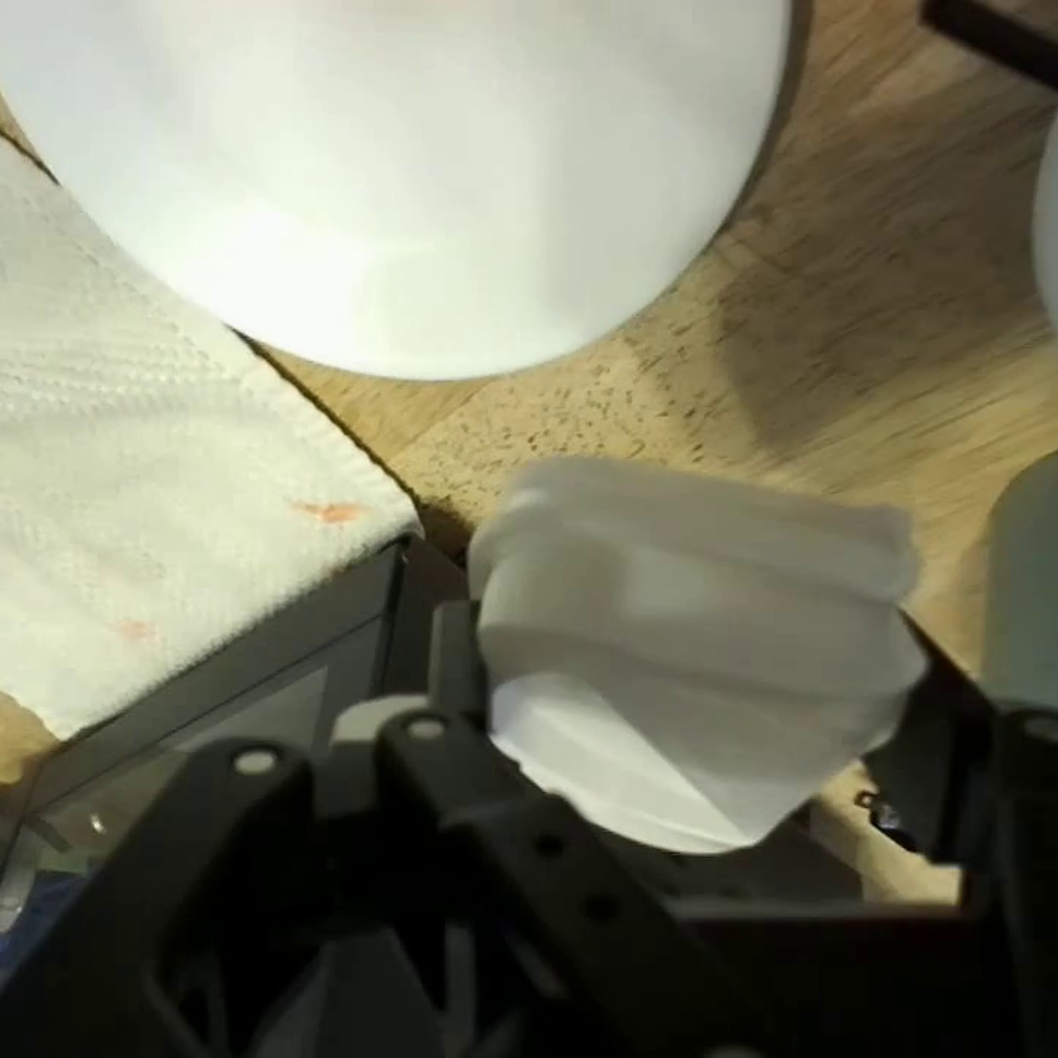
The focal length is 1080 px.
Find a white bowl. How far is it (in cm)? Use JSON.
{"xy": [419, 178], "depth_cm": 25.2}
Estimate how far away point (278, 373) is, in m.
0.321
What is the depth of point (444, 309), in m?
0.263
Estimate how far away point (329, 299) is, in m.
0.278
